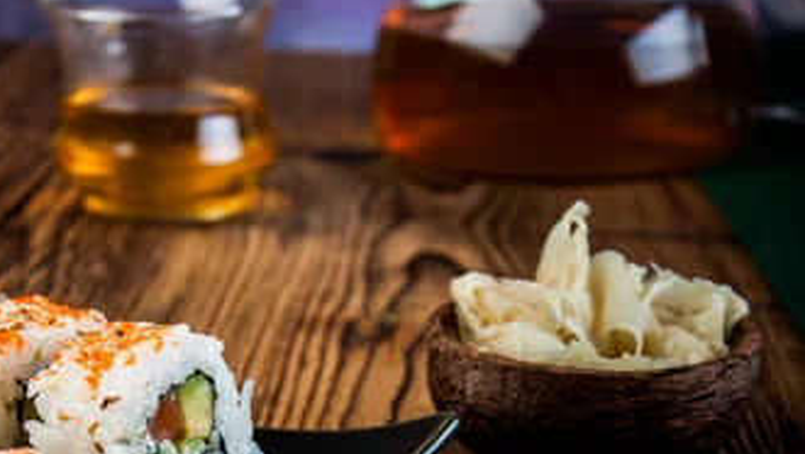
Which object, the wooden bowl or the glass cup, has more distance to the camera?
the glass cup
